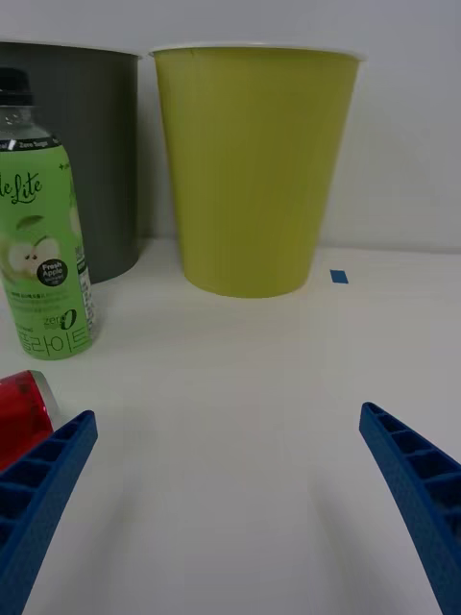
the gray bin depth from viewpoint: 36.3 centimetres
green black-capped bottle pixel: (45, 248)
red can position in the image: (21, 415)
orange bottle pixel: No orange bottle in this image
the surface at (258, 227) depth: 36.7 centimetres
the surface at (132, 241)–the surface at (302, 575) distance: 38.3 centimetres
